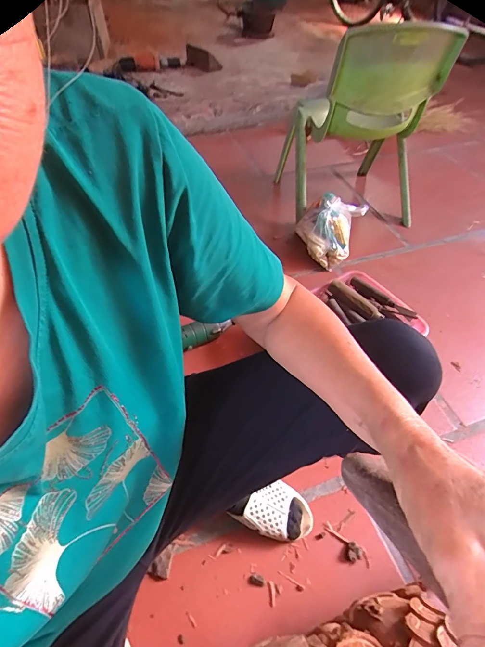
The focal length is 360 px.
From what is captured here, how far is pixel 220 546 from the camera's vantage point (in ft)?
1.893

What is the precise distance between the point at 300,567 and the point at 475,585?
477 mm

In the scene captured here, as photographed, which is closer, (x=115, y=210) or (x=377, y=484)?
(x=115, y=210)

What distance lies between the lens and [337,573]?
55.6 centimetres

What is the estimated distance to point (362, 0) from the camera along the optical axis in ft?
6.432

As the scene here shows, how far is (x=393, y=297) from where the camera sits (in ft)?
2.646

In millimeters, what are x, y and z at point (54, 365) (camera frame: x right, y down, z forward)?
(-113, 25, 219)

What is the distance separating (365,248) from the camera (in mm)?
1128

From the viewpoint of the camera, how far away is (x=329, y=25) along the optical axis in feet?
6.623

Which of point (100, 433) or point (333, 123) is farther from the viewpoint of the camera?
point (333, 123)

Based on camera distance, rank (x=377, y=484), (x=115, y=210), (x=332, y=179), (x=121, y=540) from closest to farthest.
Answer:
(x=115, y=210) → (x=377, y=484) → (x=121, y=540) → (x=332, y=179)

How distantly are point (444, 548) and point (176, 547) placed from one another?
0.513 meters

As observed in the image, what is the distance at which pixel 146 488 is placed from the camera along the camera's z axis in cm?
34.4

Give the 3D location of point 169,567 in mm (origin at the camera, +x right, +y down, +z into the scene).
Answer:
(-112, 371, 553)

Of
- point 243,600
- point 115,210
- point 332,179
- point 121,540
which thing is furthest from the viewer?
point 332,179

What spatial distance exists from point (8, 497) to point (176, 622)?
0.437 metres

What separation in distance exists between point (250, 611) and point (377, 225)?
39.59 inches

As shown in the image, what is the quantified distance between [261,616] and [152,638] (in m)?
0.154

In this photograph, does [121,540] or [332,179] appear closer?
[121,540]

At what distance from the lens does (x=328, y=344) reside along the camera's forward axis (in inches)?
12.54

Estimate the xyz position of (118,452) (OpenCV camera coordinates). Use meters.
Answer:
(-0.096, 0.100, 0.282)

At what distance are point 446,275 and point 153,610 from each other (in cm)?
97.4

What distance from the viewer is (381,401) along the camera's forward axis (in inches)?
9.88
